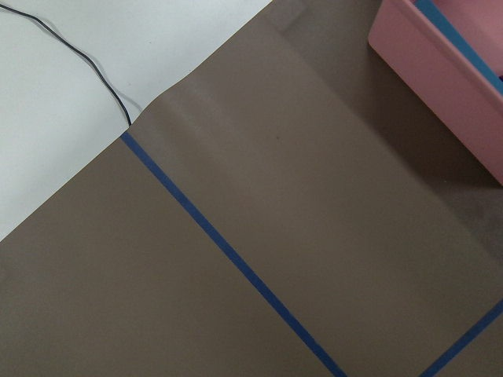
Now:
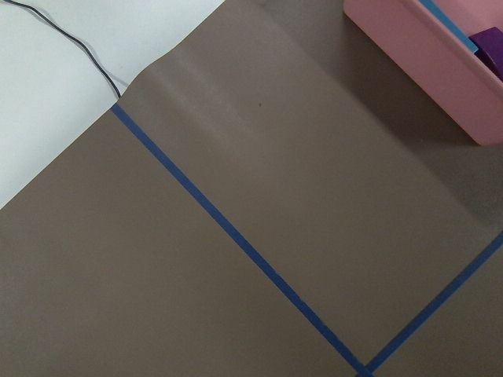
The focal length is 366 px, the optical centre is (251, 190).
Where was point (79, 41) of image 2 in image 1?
[86, 55]
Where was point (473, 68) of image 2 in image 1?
out of view
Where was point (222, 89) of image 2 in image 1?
[238, 120]
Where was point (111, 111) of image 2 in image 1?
[121, 139]
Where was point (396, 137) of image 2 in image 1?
[418, 176]
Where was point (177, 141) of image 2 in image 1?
[190, 174]
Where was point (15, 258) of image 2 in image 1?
[18, 291]
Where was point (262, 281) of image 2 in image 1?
[275, 323]
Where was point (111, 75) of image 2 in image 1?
[119, 92]
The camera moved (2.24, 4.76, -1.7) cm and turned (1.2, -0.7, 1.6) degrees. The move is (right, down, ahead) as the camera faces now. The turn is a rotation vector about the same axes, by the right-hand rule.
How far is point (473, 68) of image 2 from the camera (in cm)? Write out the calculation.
Same point in image 1: out of view, so can't triangulate
Depth by eye ≈ 31.0 cm
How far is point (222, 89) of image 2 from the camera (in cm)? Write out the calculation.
Same point in image 1: (238, 120)
Lens distortion: small
Corrected for the turn = (238, 120) rotated by (-1.2, 0.7, -1.6) degrees = (241, 128)
Shift in y = 128 - 89 = 39 px
Pixels from centre = 128 - 190 = -62 px
Depth = (focal length × move down - pixels from centre × move ahead) / shift = (366 × 4.76 - (-62) × (-1.7)) / 39 = (1742.16 - 105.4) / 39 = 1636.76 / 39 = 42.0 cm
